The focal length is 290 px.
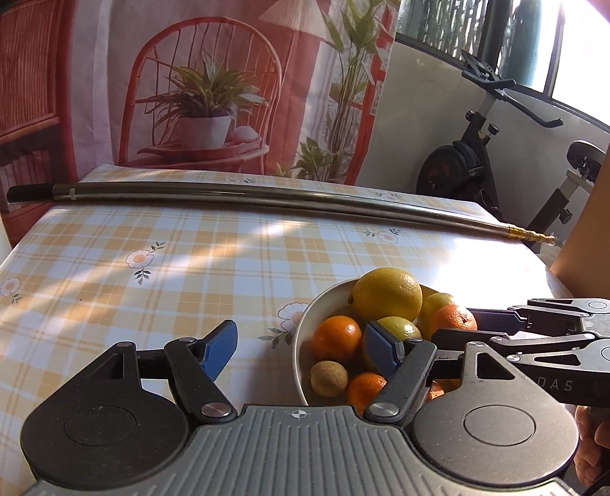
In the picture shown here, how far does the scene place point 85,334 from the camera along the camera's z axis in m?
0.181

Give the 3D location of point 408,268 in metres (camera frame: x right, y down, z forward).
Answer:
(0.137, 0.013, 0.341)

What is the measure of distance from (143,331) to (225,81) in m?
0.601

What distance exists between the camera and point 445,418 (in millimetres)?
52

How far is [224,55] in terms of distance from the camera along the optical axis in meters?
0.519

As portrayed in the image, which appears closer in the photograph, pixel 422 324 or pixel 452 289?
pixel 422 324

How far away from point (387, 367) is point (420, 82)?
1.623m

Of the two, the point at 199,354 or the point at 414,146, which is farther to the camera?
the point at 414,146

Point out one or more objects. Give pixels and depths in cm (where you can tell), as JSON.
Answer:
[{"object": "long metal pole", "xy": [267, 200], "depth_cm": 38.7}, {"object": "wooden panel", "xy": [587, 237]}, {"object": "small brown fruit", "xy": [329, 379], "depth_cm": 17.4}, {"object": "cream bowl", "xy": [301, 336], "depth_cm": 20.4}, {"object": "exercise bike", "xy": [477, 168], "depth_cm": 103.4}]

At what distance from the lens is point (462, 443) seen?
0.143 ft

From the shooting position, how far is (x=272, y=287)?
0.273 m

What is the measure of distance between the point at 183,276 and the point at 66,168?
1.461ft

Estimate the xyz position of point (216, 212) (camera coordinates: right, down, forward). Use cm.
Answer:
(-11.0, -6.0, 36.6)

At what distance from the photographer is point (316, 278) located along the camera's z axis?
0.296 m

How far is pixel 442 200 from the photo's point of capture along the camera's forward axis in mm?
597

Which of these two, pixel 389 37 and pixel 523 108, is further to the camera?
pixel 523 108

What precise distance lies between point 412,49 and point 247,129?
1134 mm

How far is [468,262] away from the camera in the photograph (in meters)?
0.383
